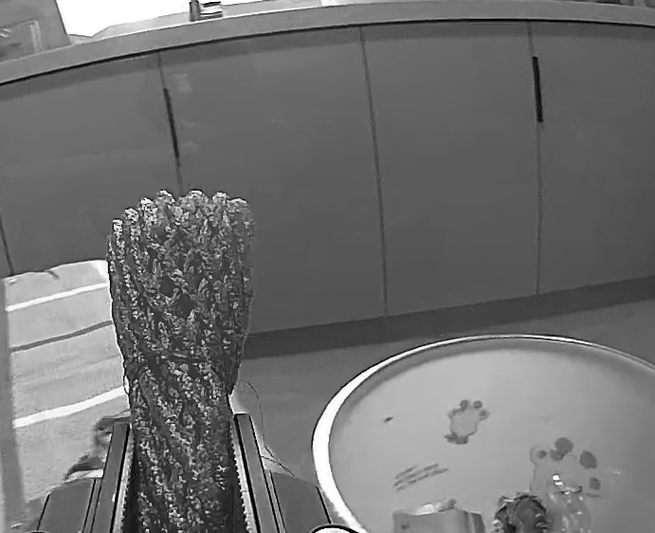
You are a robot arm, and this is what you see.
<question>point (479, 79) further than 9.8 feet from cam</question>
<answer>no</answer>
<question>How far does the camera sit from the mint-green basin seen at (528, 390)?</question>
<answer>1.2 feet, roughly.</answer>
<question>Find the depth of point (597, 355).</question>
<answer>I'd say 1.1 feet.</answer>
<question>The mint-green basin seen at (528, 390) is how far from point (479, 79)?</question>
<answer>approx 3.3 feet</answer>
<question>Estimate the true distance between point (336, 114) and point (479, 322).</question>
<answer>That's roughly 2.0 feet.</answer>
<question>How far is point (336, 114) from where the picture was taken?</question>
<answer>Somewhere near 3.9 feet.</answer>
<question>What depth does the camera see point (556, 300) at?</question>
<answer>4.7 feet, roughly.</answer>
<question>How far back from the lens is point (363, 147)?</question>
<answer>I'd estimate 4.1 feet.</answer>
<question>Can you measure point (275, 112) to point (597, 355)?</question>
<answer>roughly 3.2 feet</answer>
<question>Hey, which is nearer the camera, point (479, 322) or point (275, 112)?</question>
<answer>Closer: point (275, 112)</answer>
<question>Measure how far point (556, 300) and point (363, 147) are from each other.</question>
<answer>It comes to 2.1 feet.</answer>
